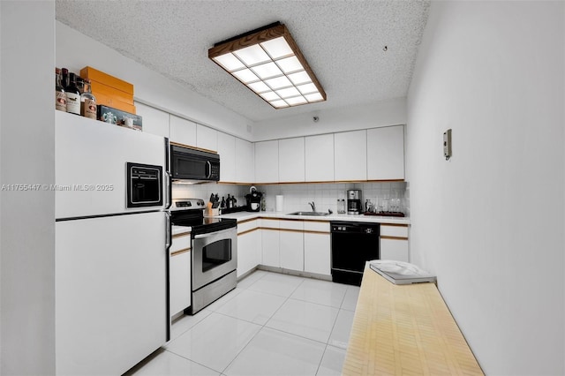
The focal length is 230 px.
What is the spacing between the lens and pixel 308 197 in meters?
3.91

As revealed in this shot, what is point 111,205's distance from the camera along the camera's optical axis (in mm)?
1432

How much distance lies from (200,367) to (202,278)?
895 millimetres

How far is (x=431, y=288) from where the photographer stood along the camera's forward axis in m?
1.32

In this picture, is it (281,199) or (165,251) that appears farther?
(281,199)

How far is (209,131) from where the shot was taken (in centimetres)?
308

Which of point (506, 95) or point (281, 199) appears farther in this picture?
point (281, 199)

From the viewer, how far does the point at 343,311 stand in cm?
237

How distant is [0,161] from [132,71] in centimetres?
179

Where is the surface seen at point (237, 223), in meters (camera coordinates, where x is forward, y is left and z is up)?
(3.00, 0.60, -0.47)

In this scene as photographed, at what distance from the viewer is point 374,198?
3.46m

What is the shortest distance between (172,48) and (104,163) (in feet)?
3.86

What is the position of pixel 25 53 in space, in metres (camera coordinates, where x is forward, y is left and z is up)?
(0.73, 0.83, 0.44)

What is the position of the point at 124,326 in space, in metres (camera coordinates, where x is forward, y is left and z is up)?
(1.51, 1.05, -0.92)

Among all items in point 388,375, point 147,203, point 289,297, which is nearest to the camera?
point 388,375

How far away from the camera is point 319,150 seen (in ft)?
11.7

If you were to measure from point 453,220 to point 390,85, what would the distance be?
2.15m

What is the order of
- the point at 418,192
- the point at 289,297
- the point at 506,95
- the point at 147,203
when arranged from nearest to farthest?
the point at 506,95
the point at 147,203
the point at 418,192
the point at 289,297

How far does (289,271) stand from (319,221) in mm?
919

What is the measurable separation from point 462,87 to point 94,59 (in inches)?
97.2

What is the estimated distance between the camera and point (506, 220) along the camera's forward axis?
1.99 ft

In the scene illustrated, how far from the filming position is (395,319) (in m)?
1.02

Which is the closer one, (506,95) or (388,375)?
(506,95)
